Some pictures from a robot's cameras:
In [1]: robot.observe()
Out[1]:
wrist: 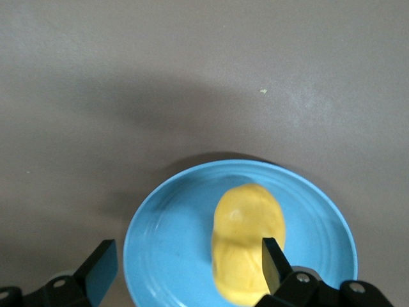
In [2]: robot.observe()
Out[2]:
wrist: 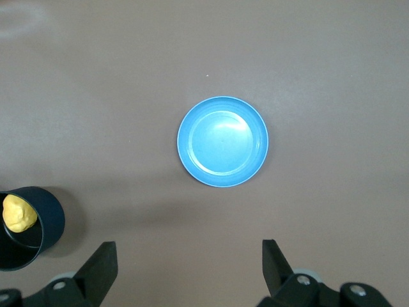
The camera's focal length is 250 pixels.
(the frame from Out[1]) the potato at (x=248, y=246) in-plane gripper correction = right: 0.040 m, down: 0.004 m
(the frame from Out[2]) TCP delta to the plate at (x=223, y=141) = right: 0.054 m, up: 0.043 m, forward: 0.392 m
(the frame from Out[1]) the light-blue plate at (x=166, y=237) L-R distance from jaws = left: 0.025 m
